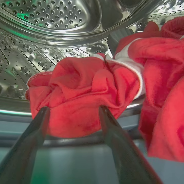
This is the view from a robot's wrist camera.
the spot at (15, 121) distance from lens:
0.126 m
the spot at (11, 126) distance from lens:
0.121 m
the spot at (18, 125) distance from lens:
0.125 m
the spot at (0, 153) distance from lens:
0.103 m
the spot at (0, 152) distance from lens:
0.104 m
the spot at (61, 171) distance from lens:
0.116 m
